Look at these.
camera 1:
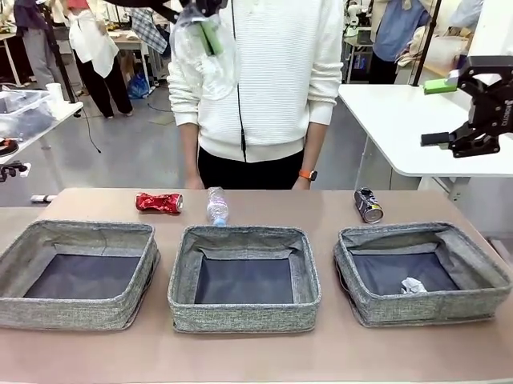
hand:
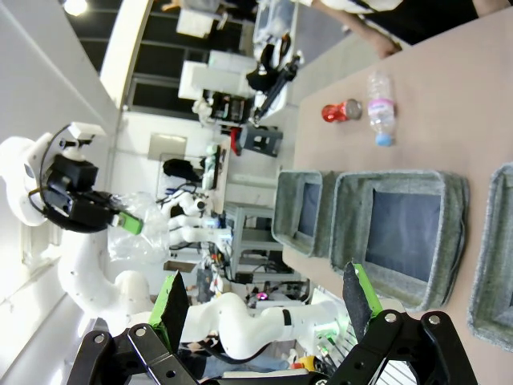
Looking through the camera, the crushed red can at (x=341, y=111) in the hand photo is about 0.689 m away.
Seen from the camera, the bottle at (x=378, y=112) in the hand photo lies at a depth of 0.565 m.
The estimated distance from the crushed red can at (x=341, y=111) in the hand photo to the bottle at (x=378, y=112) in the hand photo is 0.138 m.
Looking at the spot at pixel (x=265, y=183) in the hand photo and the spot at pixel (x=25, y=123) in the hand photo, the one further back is the spot at pixel (x=265, y=183) in the hand photo.
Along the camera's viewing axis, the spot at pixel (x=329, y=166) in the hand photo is 0.822 m out.
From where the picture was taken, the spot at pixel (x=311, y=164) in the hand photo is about 0.926 m away.
